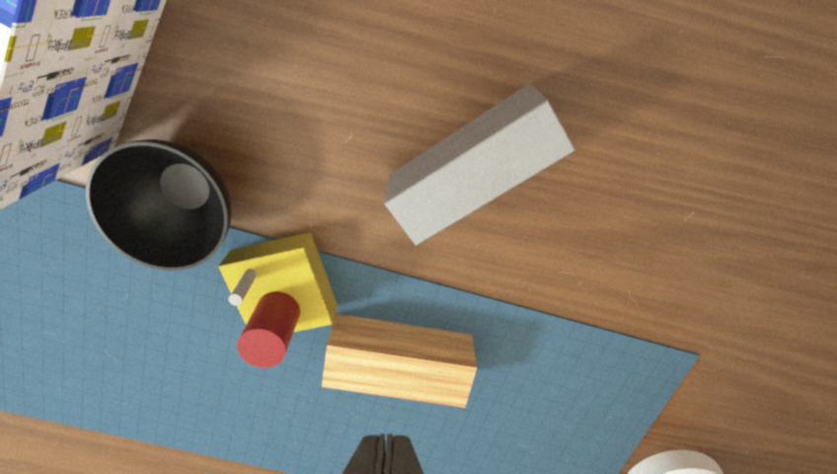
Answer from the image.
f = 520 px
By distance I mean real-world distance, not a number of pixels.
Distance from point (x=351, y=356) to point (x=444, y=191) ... 14.3 cm
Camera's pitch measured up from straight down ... 26 degrees
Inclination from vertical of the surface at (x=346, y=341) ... 0 degrees
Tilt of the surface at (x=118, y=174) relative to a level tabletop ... 60 degrees
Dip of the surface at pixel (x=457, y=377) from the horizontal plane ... 0 degrees
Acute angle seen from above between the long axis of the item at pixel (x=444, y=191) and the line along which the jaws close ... 34 degrees
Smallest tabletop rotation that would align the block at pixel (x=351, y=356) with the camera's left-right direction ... 10 degrees
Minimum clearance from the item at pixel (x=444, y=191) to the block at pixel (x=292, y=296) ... 7.0 cm
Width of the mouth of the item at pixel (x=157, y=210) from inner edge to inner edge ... 7.9 cm
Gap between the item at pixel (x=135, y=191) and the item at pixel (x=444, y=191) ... 9.5 cm
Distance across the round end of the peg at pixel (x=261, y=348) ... 3.0 cm
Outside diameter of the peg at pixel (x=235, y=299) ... 0.8 cm
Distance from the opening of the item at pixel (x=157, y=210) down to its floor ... 4.0 cm
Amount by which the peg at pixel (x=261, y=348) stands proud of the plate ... 4.3 cm
